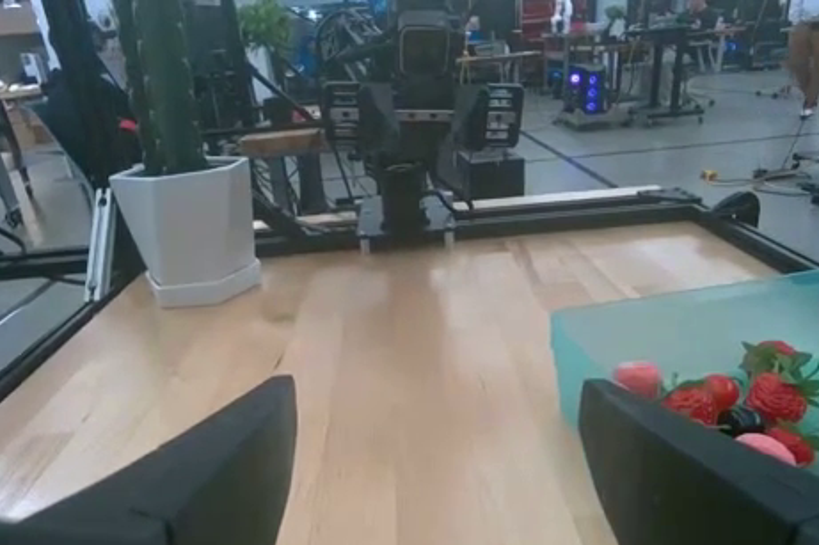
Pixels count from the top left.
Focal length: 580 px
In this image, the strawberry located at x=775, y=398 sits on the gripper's right.
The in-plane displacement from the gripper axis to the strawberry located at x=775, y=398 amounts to 7.4 in to the right and 3.5 in down.
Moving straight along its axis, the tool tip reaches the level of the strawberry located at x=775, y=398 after 6.6 in.
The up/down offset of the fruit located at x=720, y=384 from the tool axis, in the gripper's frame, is 3.5 in down.
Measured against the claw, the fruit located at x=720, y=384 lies right.
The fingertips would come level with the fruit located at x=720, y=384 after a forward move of 7.3 in.
